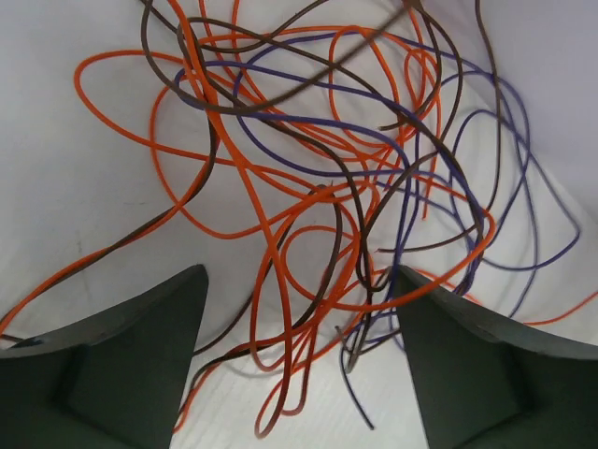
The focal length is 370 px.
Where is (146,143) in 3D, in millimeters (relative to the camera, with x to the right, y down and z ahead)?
(-62, -35, 145)

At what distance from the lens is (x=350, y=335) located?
7.21 inches

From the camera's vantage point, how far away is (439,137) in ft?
0.627

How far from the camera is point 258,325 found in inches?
6.62

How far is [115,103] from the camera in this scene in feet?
0.467

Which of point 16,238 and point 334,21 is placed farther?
point 334,21

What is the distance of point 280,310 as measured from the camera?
17.1 centimetres

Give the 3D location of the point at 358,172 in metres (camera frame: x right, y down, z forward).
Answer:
(0.027, -0.027, 0.173)

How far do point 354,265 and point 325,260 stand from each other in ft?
0.046

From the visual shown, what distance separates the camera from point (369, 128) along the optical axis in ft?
0.590

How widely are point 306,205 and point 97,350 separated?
109 mm

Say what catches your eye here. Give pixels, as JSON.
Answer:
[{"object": "cables", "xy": [322, 192]}]

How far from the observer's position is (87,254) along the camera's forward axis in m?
0.143

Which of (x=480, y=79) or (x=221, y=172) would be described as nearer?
(x=221, y=172)

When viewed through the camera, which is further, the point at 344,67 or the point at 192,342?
the point at 344,67

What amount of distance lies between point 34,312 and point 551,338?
6.54 inches

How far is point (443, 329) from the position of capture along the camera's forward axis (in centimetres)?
9.2
